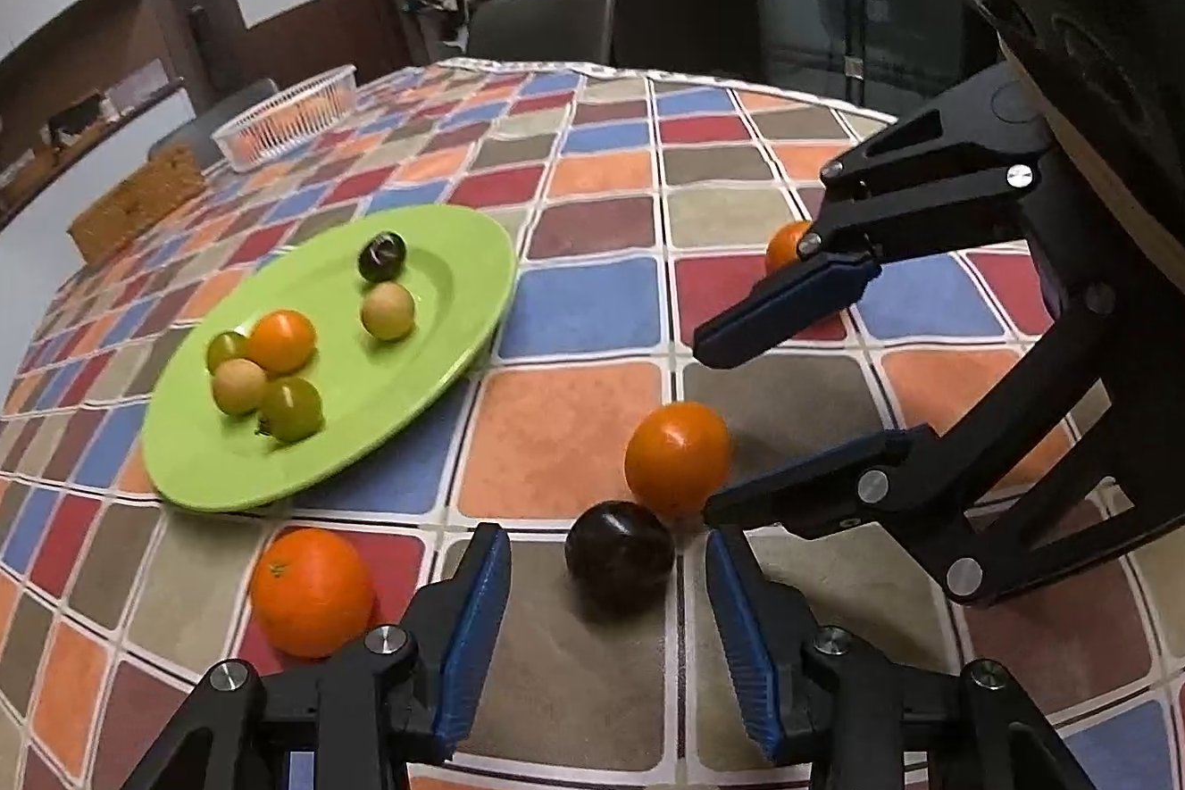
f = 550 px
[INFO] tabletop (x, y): x=561, y=685
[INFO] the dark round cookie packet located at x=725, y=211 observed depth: Not in the image.
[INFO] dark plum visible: Yes.
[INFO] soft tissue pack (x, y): No soft tissue pack visible.
